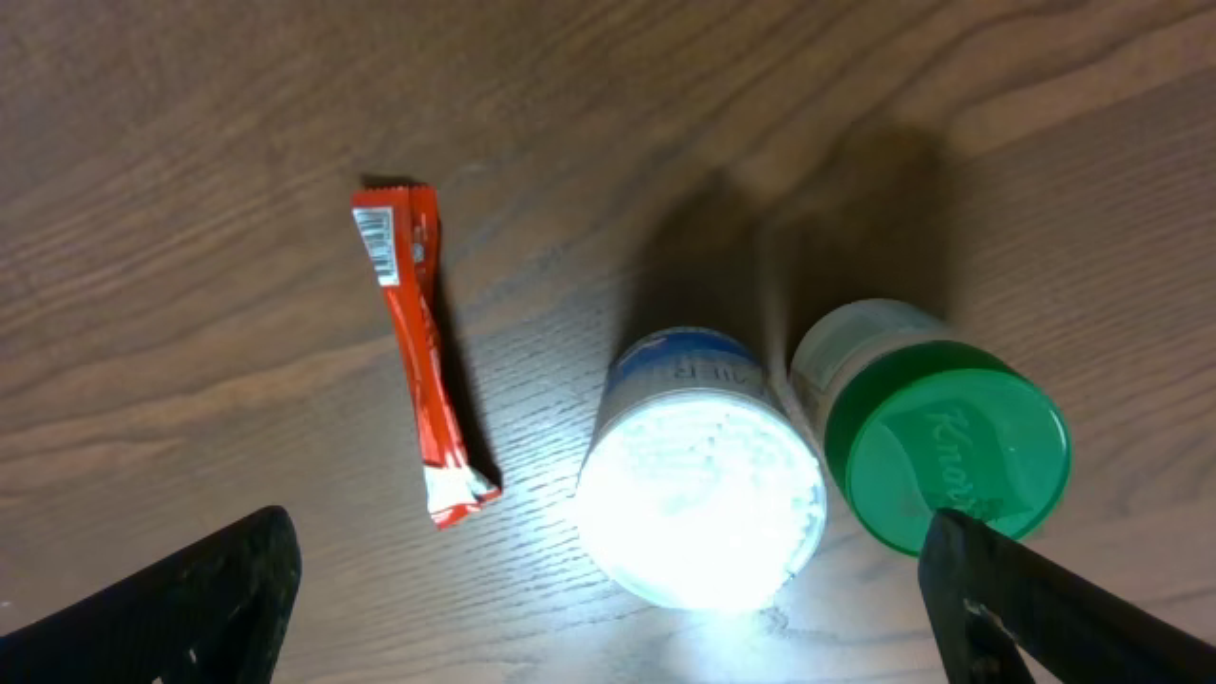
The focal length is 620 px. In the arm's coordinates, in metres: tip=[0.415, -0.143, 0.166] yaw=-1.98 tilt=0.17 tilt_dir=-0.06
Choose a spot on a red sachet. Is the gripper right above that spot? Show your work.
Red sachet: pixel (394, 209)
Where the gripper would land: (629, 313)
Offset right in the image ~ -0.094 m
Offset up in the image ~ 0.044 m
Image right, in the arm's axes = (cos(yaw), sin(yaw)) = (cos(-1.98), sin(-1.98)) = (-0.398, -0.917)
Image up, in the arm's axes = (-sin(yaw), cos(yaw)) = (0.917, -0.398)
Move = offset right * image right + offset up * image up = -0.094 * (-0.398, -0.917) + 0.044 * (0.917, -0.398) = (0.078, 0.069) m
New position = tip + move = (0.415, -0.143) + (0.078, 0.069) = (0.493, -0.074) m
Distance to move = sqrt(0.078**2 + 0.069**2) = 0.104 m
Lined up (within 0.02 m)? 0.104 >= 0.02, so no
